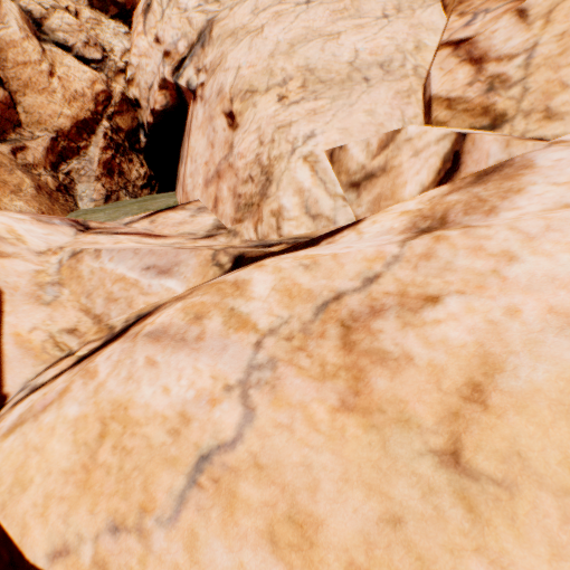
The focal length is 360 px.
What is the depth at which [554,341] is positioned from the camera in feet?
8.88

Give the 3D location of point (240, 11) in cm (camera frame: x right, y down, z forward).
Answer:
(-146, -882, 1208)

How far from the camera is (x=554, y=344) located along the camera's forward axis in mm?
2691

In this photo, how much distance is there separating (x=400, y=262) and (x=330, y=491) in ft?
7.56

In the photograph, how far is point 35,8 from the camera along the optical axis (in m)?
14.5

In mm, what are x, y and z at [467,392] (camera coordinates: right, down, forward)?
(1389, 830, 2736)

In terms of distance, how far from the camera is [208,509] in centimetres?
276

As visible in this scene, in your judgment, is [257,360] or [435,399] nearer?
[435,399]

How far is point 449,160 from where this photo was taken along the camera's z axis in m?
5.77

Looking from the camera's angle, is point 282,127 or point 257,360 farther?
point 282,127

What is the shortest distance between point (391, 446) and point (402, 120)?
24.3 feet

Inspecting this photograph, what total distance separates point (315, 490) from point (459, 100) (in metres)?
7.66

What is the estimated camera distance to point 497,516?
2259mm

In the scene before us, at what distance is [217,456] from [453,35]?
10374mm

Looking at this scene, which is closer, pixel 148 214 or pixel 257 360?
pixel 257 360

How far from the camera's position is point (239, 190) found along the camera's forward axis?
880cm

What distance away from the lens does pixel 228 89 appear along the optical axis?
10.4m

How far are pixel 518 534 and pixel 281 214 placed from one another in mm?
6205

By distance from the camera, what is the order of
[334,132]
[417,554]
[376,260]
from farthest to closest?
[334,132] > [376,260] > [417,554]

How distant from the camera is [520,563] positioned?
83.9 inches

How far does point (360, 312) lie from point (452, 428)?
1353 millimetres

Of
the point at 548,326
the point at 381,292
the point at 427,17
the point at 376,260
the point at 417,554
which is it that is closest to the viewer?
the point at 417,554

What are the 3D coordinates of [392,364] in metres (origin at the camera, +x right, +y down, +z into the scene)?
(0.94, 0.71, 3.13)
